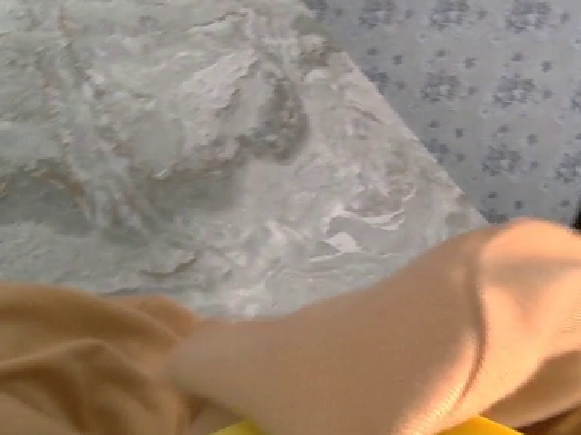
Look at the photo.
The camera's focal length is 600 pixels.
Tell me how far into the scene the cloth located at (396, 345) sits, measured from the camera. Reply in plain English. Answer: In this image, the depth of the cloth located at (396, 345) is roughly 7.3 cm.
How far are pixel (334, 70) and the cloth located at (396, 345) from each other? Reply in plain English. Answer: The vector from pixel (334, 70) to the cloth located at (396, 345) has a length of 57.5 cm.
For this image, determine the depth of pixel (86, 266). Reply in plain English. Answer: Pixel (86, 266) appears at a camera distance of 34.3 cm.
